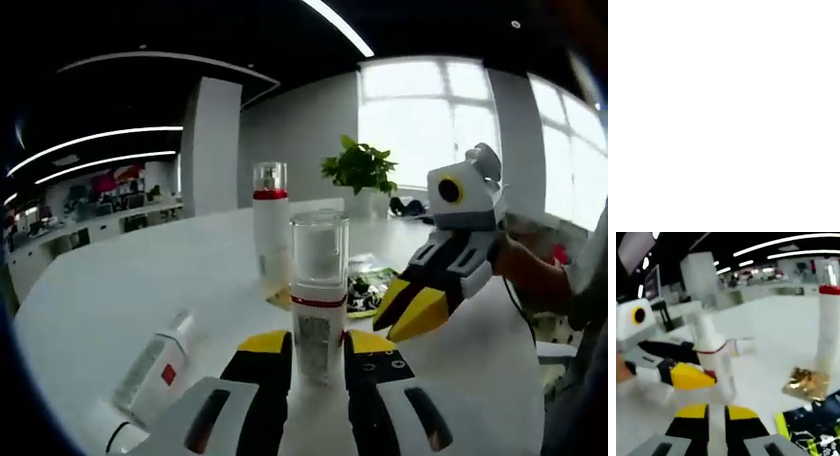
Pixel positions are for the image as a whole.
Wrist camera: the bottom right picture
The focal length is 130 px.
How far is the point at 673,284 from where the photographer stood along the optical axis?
4.071 m

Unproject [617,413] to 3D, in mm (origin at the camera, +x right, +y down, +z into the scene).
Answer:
(-209, 133, 155)

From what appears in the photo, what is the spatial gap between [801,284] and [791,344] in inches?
88.84

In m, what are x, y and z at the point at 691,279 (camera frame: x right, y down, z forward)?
(-1.103, -2.045, 3.647)

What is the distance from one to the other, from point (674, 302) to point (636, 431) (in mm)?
4794

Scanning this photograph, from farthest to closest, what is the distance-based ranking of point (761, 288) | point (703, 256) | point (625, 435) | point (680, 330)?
point (703, 256)
point (761, 288)
point (680, 330)
point (625, 435)

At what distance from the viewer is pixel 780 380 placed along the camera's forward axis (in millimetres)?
181

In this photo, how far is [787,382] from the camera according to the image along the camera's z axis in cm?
17.4

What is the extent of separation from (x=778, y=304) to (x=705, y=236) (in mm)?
3557

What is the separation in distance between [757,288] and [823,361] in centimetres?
274.8

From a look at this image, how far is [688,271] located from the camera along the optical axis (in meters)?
3.599

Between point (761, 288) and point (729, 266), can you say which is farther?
point (729, 266)

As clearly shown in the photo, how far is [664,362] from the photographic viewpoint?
0.130m

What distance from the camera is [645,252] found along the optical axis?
55.0cm

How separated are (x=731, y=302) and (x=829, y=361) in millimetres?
3522

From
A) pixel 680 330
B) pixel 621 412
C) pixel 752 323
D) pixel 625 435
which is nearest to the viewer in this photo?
pixel 625 435

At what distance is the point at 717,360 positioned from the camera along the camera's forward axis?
129 millimetres

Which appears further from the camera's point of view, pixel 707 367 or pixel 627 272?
pixel 627 272

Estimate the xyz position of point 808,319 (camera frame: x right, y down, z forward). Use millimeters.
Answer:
(278, -86, 384)

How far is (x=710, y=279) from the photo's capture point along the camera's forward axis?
12.298ft

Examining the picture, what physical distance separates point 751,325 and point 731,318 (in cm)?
15.9

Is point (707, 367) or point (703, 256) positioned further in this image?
point (703, 256)

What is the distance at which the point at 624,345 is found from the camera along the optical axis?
0.448ft
